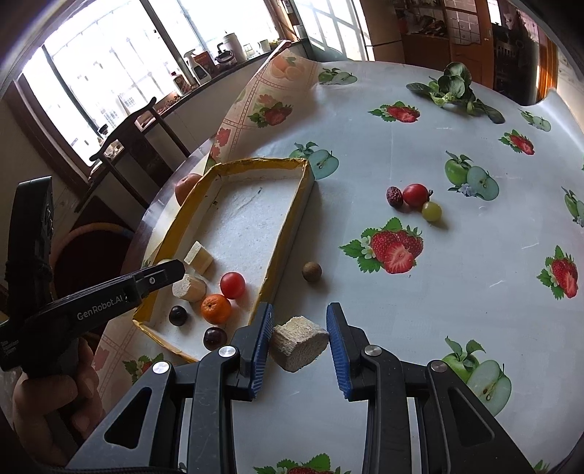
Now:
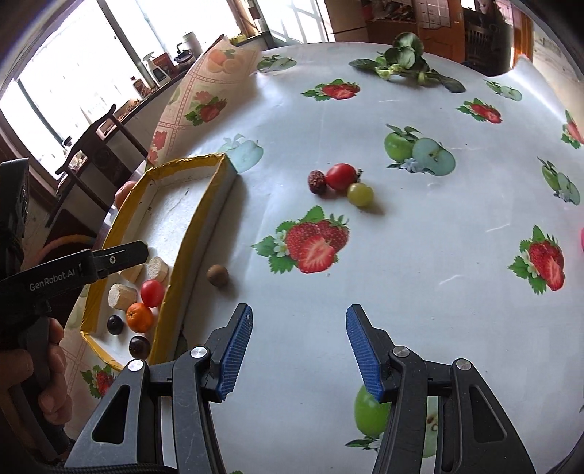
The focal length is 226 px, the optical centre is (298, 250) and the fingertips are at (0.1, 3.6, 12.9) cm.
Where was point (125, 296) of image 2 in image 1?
[195, 287]
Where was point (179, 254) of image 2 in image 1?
[275, 250]
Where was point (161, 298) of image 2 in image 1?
[244, 290]
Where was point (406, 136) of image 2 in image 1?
[461, 163]
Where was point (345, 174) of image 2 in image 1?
[420, 193]
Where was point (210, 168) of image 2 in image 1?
[287, 171]
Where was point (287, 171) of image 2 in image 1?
[363, 183]
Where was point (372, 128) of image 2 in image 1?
[433, 153]
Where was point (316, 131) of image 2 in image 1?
[387, 150]
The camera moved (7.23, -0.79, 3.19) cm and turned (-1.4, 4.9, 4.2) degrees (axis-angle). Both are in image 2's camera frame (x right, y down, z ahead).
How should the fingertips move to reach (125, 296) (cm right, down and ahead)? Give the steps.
In image 1: (195, 287)
Lens distortion: too large to triangulate
Depth by eye ≈ 22.2 cm
Right of the camera ≈ -22.2 cm
Down from the camera ≈ 5.9 cm
From the fingertips = (right, down, depth) - fingertips = (-22.2, 5.9, 22.2) - (0.1, 3.6, 12.9) = (-22.3, 2.3, 9.3) cm
Between the fingers? no
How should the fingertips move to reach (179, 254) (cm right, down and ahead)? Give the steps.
In image 1: (275, 250)
Lens distortion: too large to triangulate
Depth by eye ≈ 19.8 cm
Right of the camera ≈ -11.5 cm
Down from the camera ≈ 0.4 cm
From the fingertips = (right, down, depth) - fingertips = (-11.5, 0.4, 19.8) - (0.1, 3.6, 12.9) = (-11.6, -3.2, 6.9) cm
Between the fingers? no
